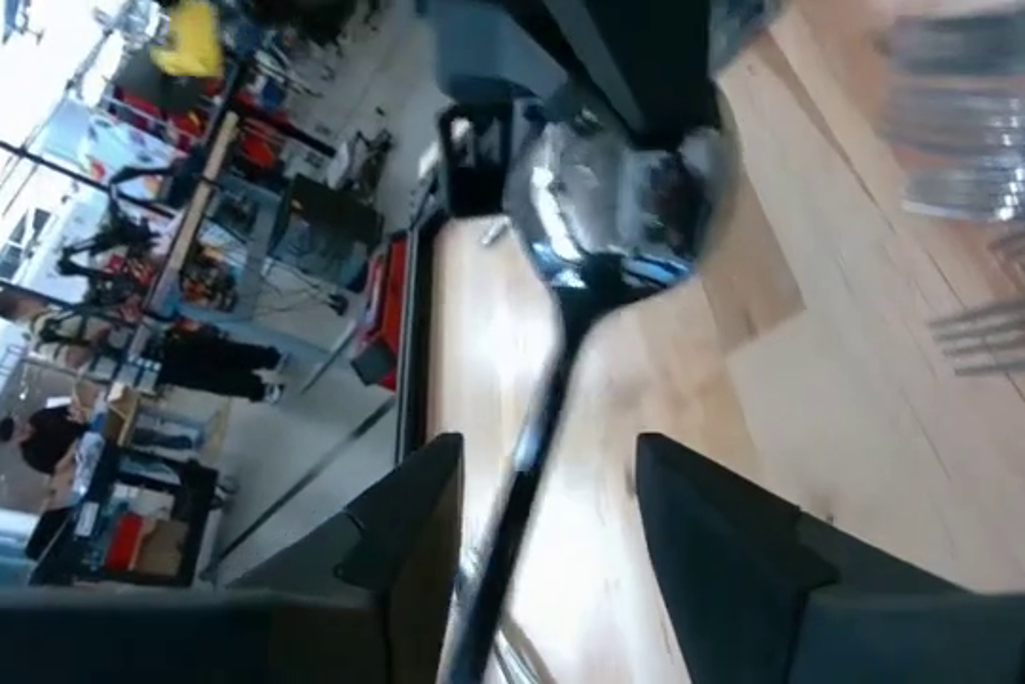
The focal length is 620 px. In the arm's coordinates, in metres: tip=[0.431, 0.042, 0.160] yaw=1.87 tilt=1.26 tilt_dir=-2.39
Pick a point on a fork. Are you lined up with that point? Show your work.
Fork: pixel (1020, 38)
Spot straight below the gripper: (976, 611)
Error right in the picture ≈ 0.101 m
Error up in the picture ≈ 0.184 m
Picture right, in the arm's axes = (cos(yaw), sin(yaw)) = (cos(1.87), sin(1.87)) = (-0.295, 0.956)
Picture up, in the arm's axes = (-sin(yaw), cos(yaw)) = (-0.956, -0.295)
Move = error right · picture right + error up · picture up = 0.101 · (-0.295, 0.956) + 0.184 · (-0.956, -0.295) = (-0.206, 0.042) m
Goal = tip + move = (0.431, 0.042) + (-0.206, 0.042) = (0.225, 0.084) m
Length of the move = √((-0.206)² + 0.042²) = 0.210 m
Lined up (within 0.02 m)? 0.210 ≥ 0.02, so no
